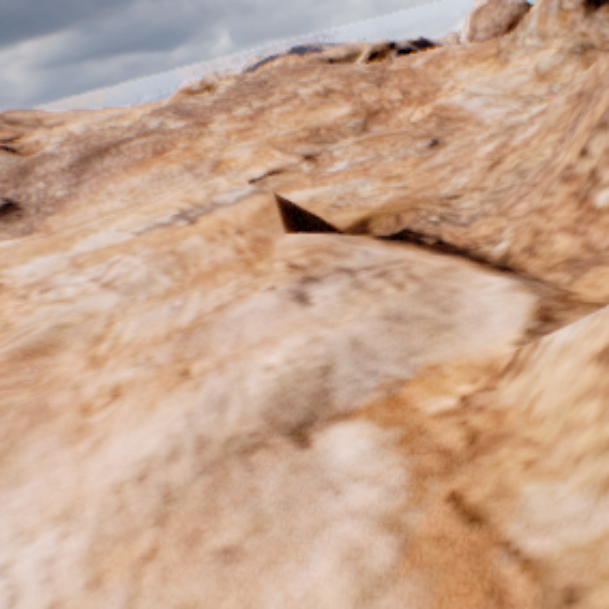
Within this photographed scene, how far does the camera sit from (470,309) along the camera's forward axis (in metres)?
5.10

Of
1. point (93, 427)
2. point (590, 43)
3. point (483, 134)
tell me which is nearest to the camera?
point (93, 427)

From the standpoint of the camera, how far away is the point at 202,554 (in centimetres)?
338

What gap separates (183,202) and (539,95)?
13.3 metres

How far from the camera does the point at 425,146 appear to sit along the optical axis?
16.3 metres

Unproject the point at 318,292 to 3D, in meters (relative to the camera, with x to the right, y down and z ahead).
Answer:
(0.15, -0.09, 5.96)

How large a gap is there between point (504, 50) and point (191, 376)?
71.8 ft

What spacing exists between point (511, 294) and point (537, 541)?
2812mm

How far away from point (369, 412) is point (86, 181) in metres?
15.7

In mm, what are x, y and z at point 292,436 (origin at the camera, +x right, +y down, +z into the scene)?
(-50, 787, 4094)

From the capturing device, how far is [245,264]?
6995 mm

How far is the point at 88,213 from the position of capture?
53.6ft

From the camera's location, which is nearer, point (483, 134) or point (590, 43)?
point (483, 134)

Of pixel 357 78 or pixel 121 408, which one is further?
pixel 357 78

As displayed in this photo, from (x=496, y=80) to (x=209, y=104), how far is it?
30.9 ft

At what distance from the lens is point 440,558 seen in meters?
2.78

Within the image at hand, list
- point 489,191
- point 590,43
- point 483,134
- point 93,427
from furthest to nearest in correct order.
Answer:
point 590,43 > point 483,134 > point 489,191 > point 93,427

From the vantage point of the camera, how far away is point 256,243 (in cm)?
753

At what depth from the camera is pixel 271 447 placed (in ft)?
13.3

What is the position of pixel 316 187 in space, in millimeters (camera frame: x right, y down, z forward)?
(311, -2258, 13658)

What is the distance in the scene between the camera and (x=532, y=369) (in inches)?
152

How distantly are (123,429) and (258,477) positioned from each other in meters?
1.28

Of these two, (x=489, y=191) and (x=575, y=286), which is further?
(x=489, y=191)
